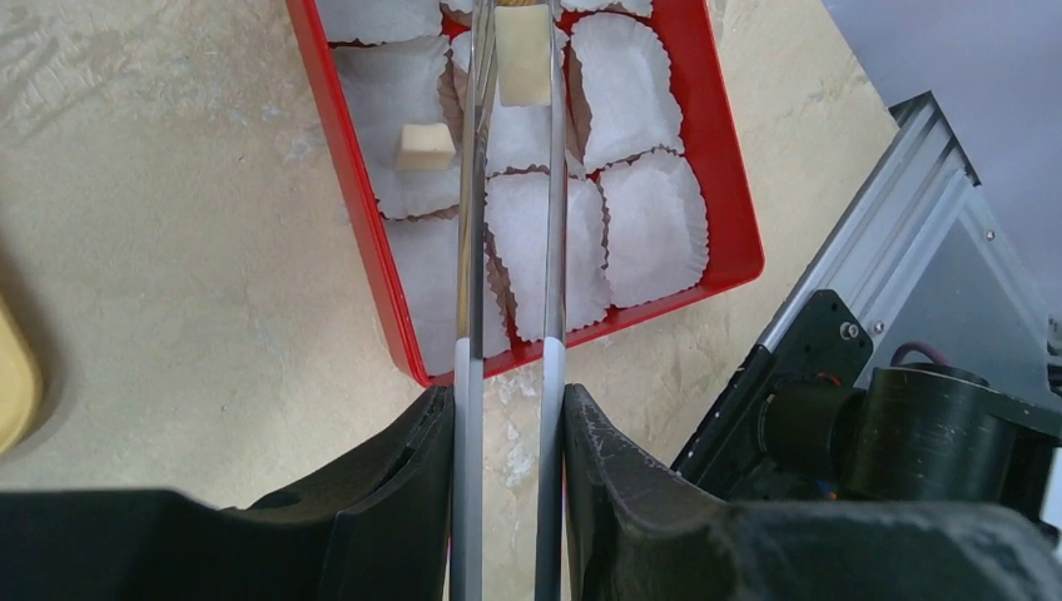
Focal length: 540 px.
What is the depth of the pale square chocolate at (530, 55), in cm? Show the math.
Actual span ~ 1.6 cm
Edges: (496, 55), (550, 55)
Apparent span = 550 - 496 = 54 px
Distance from the camera = focal length * actual span / apparent span = 540 * 1.6 / 54 = 16.0 cm
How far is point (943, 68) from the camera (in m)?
0.424
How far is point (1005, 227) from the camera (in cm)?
48.3
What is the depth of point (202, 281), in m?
0.245
